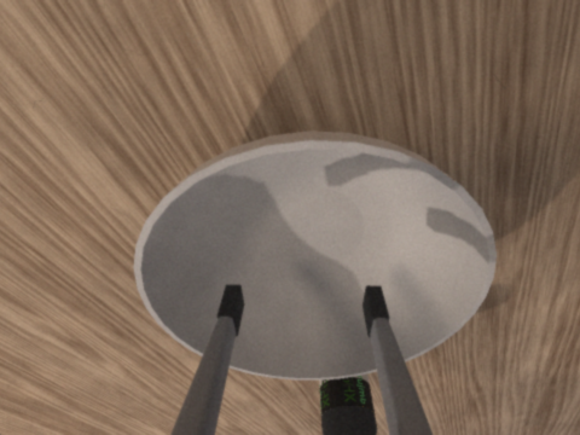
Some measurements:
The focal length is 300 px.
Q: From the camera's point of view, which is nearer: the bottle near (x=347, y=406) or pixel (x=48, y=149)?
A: Pixel (x=48, y=149).
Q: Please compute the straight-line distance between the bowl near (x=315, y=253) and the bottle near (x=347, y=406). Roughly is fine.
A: Approx. 12 cm.
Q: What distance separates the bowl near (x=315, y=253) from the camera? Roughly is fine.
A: Approx. 20 cm.
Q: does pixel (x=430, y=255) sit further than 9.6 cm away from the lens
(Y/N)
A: Y.
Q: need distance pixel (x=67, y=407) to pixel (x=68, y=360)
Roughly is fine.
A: Approx. 13 cm.
